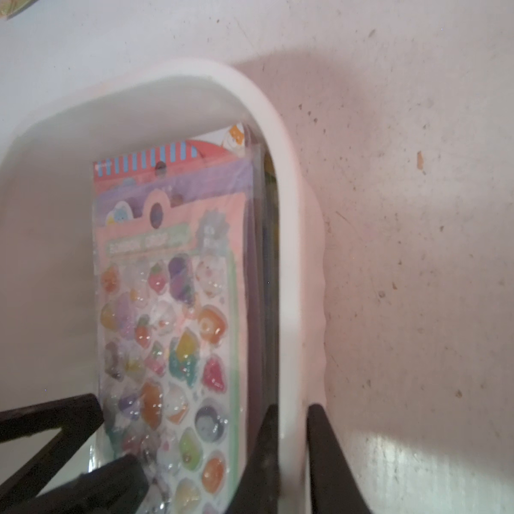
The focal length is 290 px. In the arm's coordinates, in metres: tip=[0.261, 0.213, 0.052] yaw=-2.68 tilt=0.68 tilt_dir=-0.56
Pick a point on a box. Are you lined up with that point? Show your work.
Box: pixel (31, 267)
Where the gripper would land if lowered vertically: (334, 383)
Error right in the image: about -0.147 m
Error up in the image: about 0.050 m
Image right, in the arm's axes = (cos(yaw), sin(yaw)) = (cos(-2.68), sin(-2.68)) = (-0.895, -0.445)
Image up, in the arm's axes = (-sin(yaw), cos(yaw)) = (0.445, -0.895)
Move = error right * image right + error up * image up = -0.147 * (-0.895, -0.445) + 0.050 * (0.445, -0.895) = (0.154, 0.021) m
New position = tip + move = (0.261, 0.213) + (0.154, 0.021) = (0.415, 0.234) m
Length of the move = sqrt(0.154^2 + 0.021^2) = 0.155 m
Lined up (within 0.02 m)? 0.155 >= 0.02, so no
